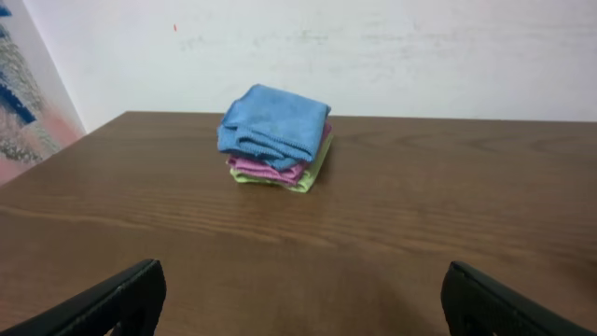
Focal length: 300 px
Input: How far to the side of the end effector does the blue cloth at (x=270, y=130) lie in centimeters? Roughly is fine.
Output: left by 4
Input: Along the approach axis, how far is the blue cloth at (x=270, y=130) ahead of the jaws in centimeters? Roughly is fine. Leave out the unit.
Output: 29
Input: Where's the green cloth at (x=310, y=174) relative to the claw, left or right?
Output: right
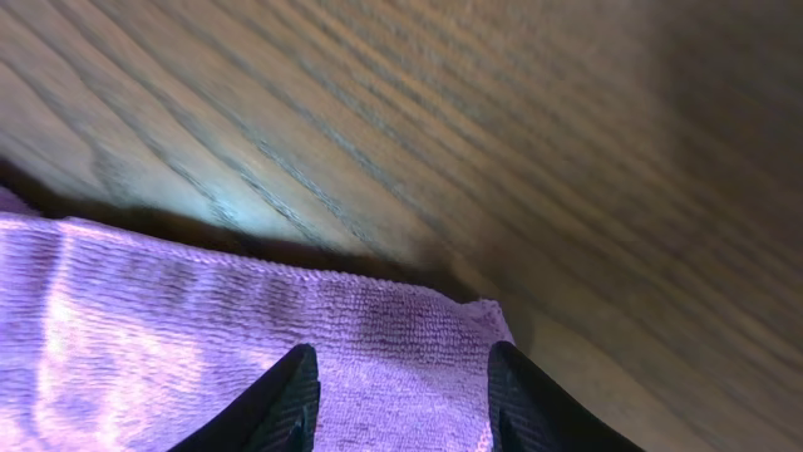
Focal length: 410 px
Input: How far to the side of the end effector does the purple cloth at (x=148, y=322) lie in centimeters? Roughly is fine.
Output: left by 7
